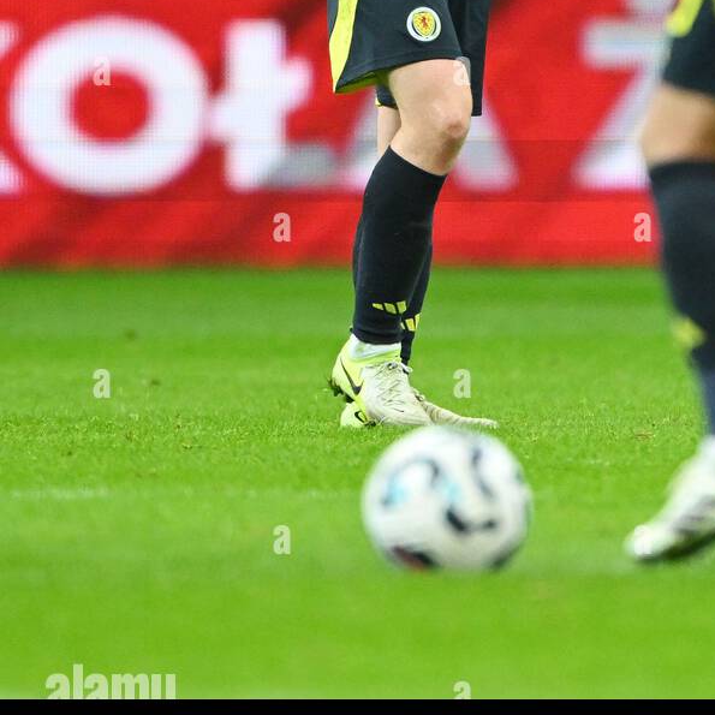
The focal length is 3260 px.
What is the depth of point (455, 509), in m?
5.449
